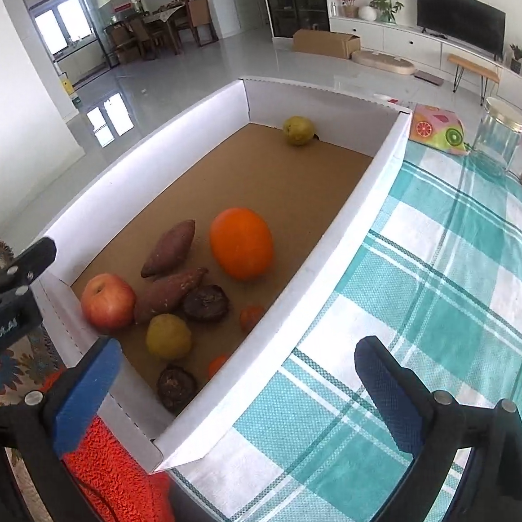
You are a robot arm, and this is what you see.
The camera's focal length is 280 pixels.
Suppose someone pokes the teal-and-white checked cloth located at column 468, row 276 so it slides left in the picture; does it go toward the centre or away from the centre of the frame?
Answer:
toward the centre
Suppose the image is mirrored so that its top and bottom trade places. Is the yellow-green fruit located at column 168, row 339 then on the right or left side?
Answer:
left
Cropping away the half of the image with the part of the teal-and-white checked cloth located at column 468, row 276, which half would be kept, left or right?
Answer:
left
